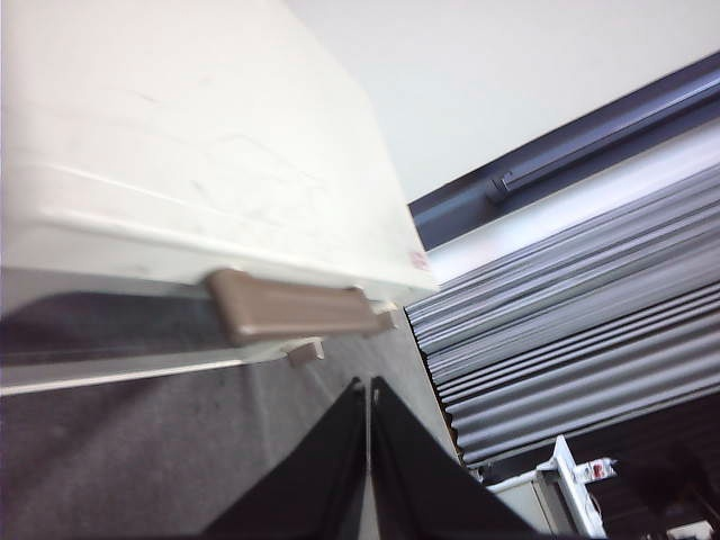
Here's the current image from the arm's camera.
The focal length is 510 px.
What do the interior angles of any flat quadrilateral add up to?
360 degrees
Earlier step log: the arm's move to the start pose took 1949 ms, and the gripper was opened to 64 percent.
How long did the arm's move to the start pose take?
1949 ms
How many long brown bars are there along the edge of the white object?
There is one long brown bar.
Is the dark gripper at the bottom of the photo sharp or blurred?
The dark gripper looks blurred.
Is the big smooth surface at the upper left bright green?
No, it is white.
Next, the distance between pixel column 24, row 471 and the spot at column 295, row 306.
approx. 19.4 centimetres
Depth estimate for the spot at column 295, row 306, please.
approx. 22.1 centimetres
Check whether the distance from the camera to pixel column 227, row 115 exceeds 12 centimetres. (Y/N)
Y
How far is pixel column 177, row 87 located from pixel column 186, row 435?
approx. 29.8 centimetres
